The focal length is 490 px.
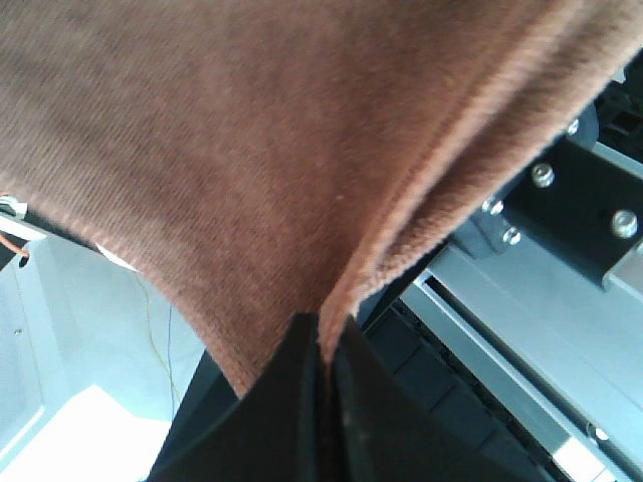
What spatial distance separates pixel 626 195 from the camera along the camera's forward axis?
0.214 metres

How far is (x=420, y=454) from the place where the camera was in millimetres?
64

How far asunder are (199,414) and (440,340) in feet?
0.681

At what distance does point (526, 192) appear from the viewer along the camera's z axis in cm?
23.7

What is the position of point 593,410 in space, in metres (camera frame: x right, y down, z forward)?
(0.154, 0.108, 0.282)

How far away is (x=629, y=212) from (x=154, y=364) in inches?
28.95

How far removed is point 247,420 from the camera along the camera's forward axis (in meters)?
0.074

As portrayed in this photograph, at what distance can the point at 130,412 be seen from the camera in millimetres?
697

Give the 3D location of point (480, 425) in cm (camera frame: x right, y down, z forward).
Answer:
(9.6, 12.3, 29.9)

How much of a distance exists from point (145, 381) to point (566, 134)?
2.303 feet

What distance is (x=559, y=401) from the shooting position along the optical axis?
31.1 centimetres

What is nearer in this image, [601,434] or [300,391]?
[300,391]

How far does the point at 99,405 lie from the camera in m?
0.675

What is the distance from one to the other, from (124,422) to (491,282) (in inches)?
22.87

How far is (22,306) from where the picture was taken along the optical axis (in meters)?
0.802

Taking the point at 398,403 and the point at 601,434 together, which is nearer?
the point at 398,403

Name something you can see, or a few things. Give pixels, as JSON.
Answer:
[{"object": "towel", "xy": [251, 151]}]

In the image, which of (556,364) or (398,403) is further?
(556,364)
